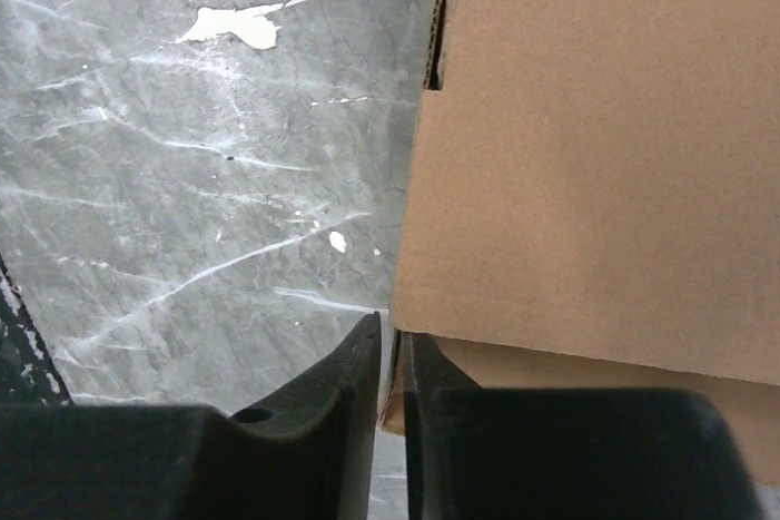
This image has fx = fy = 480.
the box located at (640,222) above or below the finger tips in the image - above
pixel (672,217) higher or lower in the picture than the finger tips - higher
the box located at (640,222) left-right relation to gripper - right
